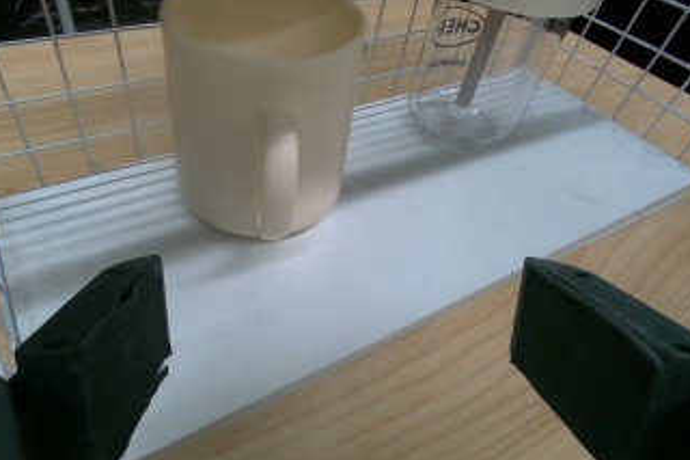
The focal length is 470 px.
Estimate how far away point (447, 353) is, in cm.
21.4
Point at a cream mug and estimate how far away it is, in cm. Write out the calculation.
Location: (274, 35)
Edges: (171, 118), (350, 118)
Size in the image = 350 - 171 = 179 px
Physical size ~ 7.4 cm
Depth = focal length * physical size / size in the image = 470 * 7.4 / 179 = 19.4 cm
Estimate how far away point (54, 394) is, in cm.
6.5
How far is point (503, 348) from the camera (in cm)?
21.9
